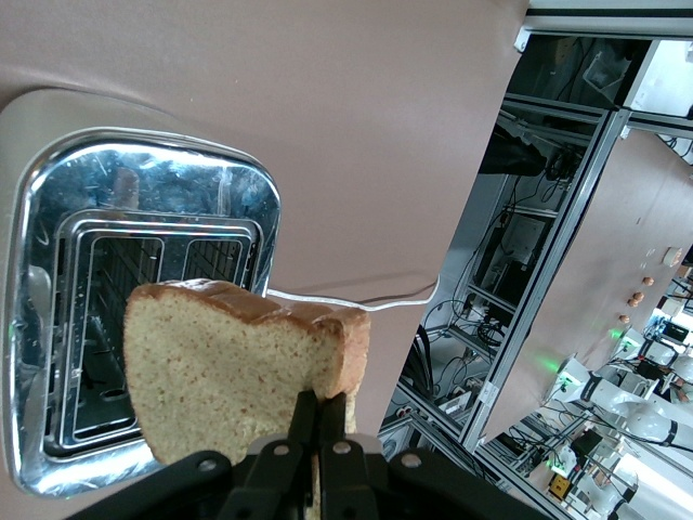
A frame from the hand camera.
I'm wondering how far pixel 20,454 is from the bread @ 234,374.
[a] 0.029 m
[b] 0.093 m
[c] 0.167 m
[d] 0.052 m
[c] 0.167 m
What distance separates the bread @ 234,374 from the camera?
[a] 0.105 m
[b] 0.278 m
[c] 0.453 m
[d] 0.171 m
[d] 0.171 m
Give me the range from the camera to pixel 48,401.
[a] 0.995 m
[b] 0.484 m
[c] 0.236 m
[c] 0.236 m
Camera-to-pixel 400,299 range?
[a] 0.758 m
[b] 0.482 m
[a] 0.758 m
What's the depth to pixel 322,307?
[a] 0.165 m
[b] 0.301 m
[a] 0.165 m
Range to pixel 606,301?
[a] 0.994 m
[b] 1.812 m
[b] 1.812 m
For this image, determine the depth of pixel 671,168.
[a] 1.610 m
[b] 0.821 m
[a] 1.610 m
